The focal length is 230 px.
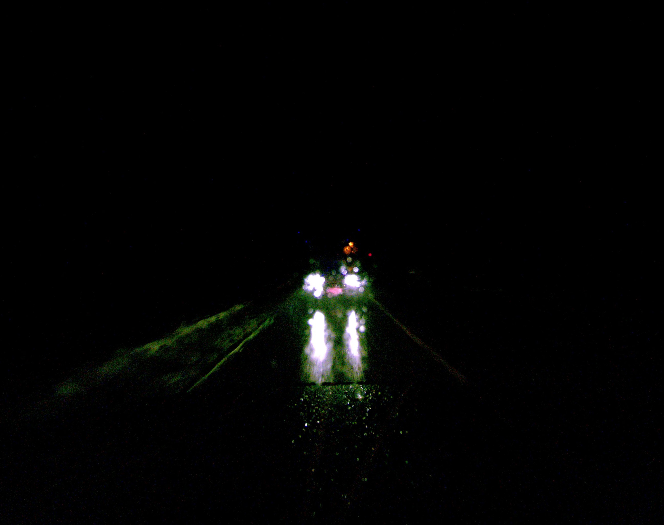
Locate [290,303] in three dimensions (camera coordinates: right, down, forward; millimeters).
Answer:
(-1739, 1578, 9548)

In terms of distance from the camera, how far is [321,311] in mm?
8138

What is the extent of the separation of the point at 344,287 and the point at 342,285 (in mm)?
126

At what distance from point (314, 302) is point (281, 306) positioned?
5.30 ft

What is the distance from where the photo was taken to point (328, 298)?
936 cm

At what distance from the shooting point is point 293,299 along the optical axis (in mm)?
10508

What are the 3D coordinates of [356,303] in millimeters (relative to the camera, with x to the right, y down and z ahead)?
(971, 1607, 9833)

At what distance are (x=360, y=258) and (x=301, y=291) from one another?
55229mm

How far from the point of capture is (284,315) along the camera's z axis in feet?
25.3

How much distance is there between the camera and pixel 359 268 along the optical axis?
51.2 m

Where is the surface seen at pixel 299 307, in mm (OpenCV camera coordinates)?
(-1324, 1634, 8998)

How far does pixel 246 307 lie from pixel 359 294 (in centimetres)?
553

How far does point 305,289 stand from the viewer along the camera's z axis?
14.2 meters

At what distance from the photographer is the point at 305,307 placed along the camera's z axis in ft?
29.7

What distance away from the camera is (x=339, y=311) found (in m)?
8.08

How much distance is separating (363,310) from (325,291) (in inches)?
74.6

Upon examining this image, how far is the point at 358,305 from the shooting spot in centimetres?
896

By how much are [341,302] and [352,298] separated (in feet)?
4.19
